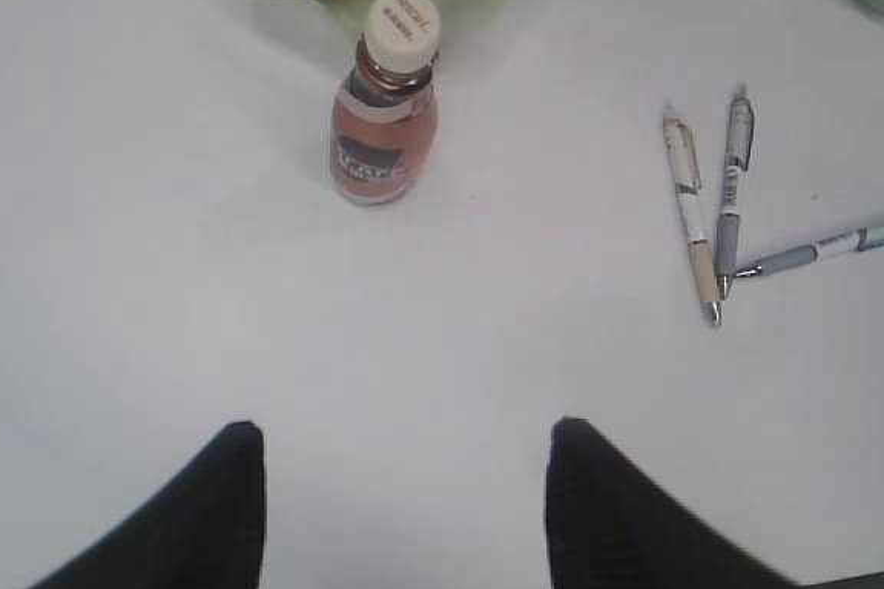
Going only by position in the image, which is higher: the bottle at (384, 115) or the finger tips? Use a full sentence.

The bottle at (384, 115) is higher in the image.

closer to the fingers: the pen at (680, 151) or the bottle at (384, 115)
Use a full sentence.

From the fingertips, the nearer of the pen at (680, 151) and the bottle at (384, 115) is the bottle.

